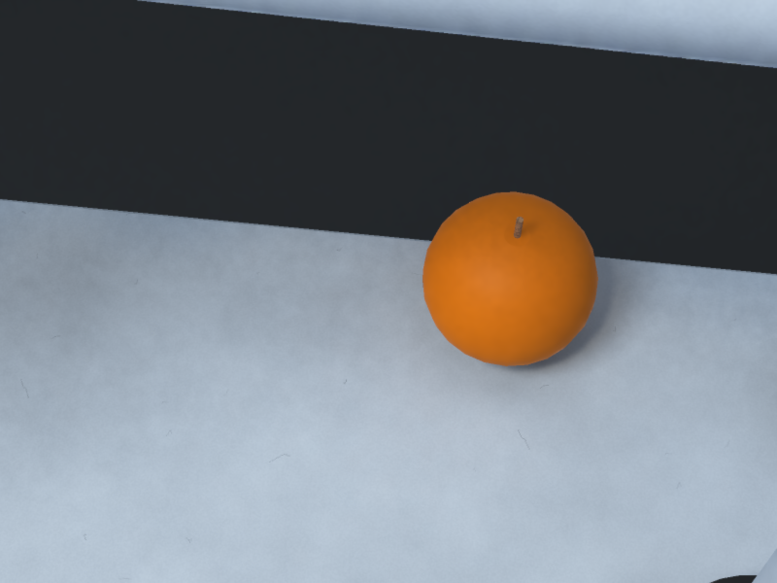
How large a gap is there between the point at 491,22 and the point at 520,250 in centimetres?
29.0

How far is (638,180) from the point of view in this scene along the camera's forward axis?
1560 mm

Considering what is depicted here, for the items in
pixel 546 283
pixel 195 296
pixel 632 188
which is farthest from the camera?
pixel 632 188

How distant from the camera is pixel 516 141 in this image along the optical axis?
1.585 meters

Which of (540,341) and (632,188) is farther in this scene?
(632,188)

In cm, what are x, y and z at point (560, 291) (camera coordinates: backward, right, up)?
(-49.5, 6.1, 0.0)

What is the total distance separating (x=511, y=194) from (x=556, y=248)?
0.031 metres

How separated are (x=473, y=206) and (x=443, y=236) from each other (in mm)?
16

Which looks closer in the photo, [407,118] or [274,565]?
[274,565]

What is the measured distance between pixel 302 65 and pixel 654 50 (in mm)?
1463

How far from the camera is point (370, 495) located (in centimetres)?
50.9

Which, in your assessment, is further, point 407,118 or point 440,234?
point 407,118

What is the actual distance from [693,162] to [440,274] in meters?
1.126

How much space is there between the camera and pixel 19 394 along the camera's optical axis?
0.528 m

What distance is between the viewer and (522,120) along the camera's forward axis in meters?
1.600

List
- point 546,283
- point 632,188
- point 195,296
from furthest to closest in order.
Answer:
point 632,188 → point 195,296 → point 546,283

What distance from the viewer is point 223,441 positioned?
51.9 cm

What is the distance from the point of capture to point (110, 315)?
54.6 centimetres

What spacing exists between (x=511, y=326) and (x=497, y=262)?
0.023 metres

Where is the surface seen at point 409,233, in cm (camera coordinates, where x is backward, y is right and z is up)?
(-151.9, 2.3, 6.3)

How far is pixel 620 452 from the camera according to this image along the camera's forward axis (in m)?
0.519

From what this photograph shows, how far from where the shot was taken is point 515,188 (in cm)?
155.2

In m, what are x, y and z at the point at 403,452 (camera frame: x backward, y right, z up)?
(-0.518, 0.006, -0.060)
